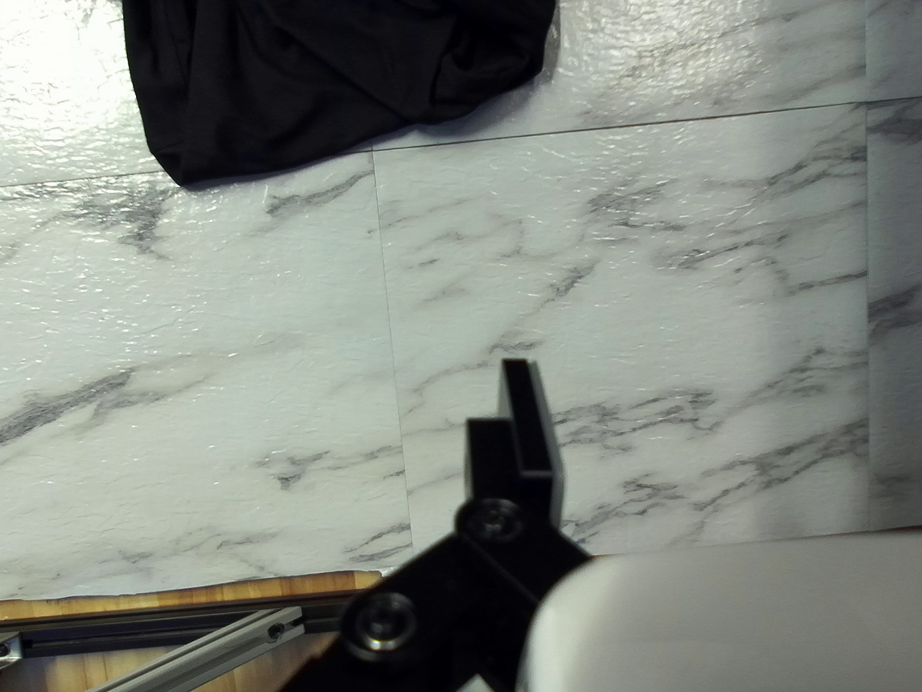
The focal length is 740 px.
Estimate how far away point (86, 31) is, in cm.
44.2
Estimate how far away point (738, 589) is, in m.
0.075
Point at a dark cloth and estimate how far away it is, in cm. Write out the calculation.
Position in the image: (278, 77)
Edges: (135, 89), (507, 89)
Size in pixels = 507 − 135 = 372 px
True size ≈ 22.4 cm
Depth = focal length × true size / size in pixels = 740 × 22.4 / 372 = 44.6 cm
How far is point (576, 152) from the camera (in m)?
0.455
